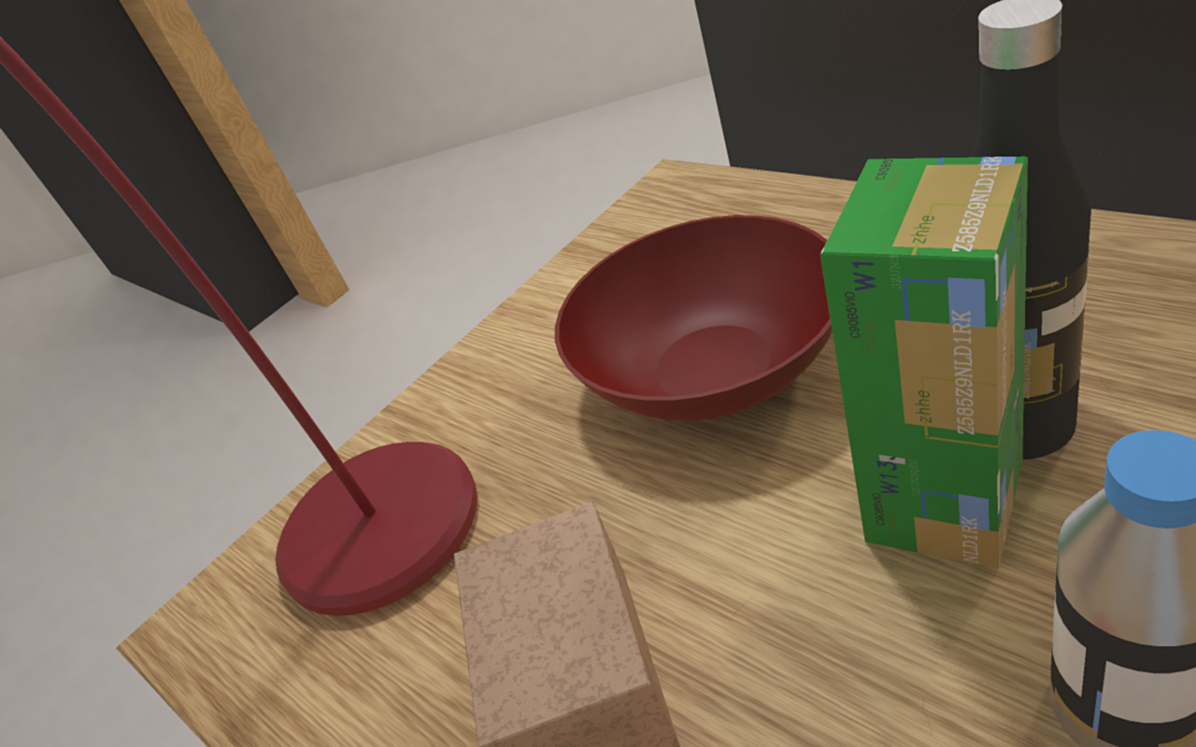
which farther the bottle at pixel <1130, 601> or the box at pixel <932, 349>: The box.
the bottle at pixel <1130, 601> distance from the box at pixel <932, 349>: 0.115 metres.
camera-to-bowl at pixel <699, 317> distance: 0.641 metres.
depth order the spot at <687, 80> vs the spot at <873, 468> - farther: The spot at <687, 80>.
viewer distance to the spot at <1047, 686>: 0.386 metres.
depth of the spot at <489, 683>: 0.395 metres.
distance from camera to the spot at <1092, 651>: 0.320 metres.
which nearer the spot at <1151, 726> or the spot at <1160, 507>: The spot at <1160, 507>.
